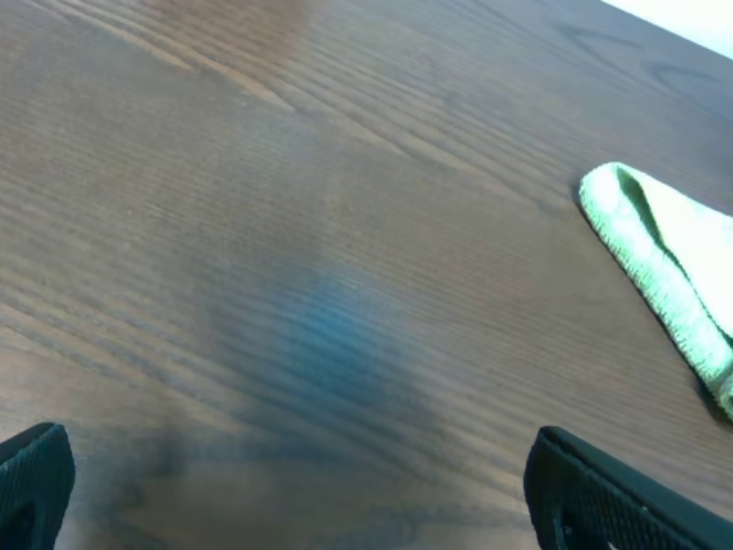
> Determine how far the end effector tips are from the cloth at pixel (697, 257). In inches, please. Return JSON.
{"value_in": 13.0}
